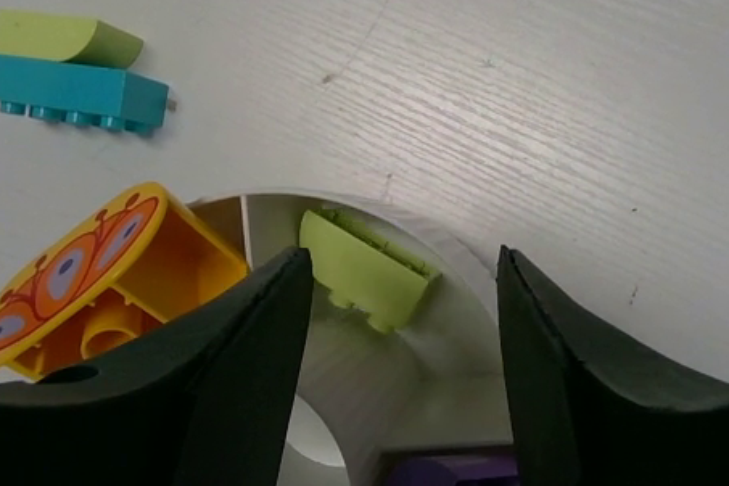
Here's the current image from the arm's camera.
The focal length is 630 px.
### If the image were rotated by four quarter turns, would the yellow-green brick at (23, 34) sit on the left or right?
Left

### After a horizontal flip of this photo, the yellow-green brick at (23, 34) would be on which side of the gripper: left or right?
Right

